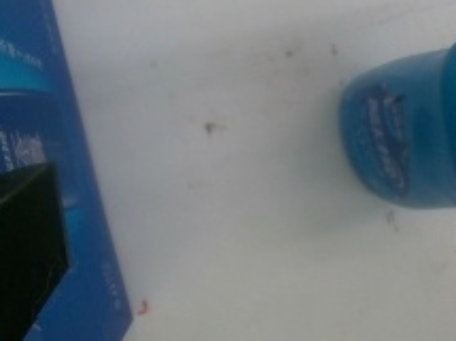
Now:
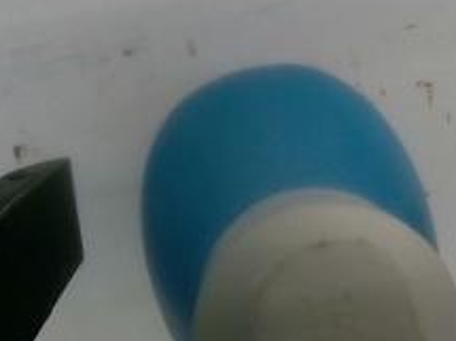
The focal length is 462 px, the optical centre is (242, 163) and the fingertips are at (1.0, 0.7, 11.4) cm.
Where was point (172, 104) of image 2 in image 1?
[321, 90]
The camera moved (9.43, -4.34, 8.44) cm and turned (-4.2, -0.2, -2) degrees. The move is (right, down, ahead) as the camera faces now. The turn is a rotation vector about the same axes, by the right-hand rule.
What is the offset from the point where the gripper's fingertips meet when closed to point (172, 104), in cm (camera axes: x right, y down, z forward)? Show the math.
Same point in image 1: (321, 90)
Lens distortion: small
Corrected for the turn = (321, 90) rotated by (4.2, 0.2, 2) degrees = (327, 58)
Parallax in x = 327 − 172 = 155 px
Pixels from centre = 327 − 242 = 85 px
Depth = (focal length × move right − pixels from centre × move ahead) / parallax = (462 × 9.43 − 85 × 8.44) / 155 = (4356.66 − 717.4) / 155 = 3639.26 / 155 = 23.5 cm
Right of the camera = (x − centre x) × depth / focal length = (172 − 242) × 23.5 / 462 = -3.6 cm
Down from the camera = (y − centre y) × depth / focal length = (104 − 163) × 23.5 / 462 = -3.0 cm
Offset = (right, down, depth) − fingertips = (-3.6, -3.0, 23.5) − (1.0, 0.7, 11.4) = (-4.6, -3.7, 12.1) cm
Would closing now pinch that exact spot? no
